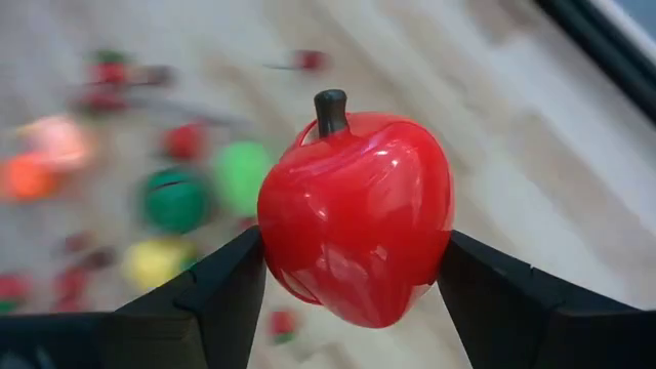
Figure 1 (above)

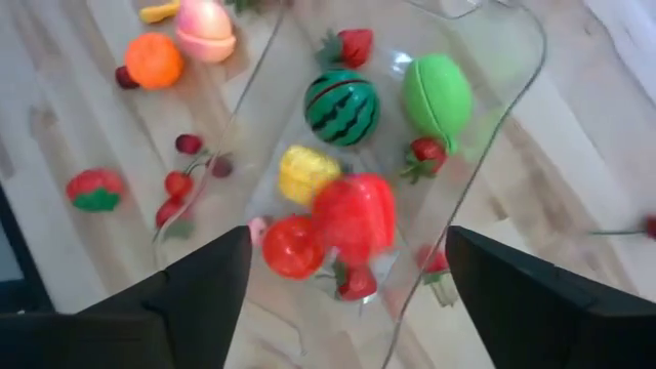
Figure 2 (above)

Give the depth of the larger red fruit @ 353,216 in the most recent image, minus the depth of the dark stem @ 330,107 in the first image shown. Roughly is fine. 161 mm.
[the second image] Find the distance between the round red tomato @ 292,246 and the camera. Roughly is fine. 273 mm.
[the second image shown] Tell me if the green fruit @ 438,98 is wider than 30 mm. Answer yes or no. Yes.
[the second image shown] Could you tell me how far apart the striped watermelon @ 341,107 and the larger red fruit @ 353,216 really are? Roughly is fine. 84 mm.
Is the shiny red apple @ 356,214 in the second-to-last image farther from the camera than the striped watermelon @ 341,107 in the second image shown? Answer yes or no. No.
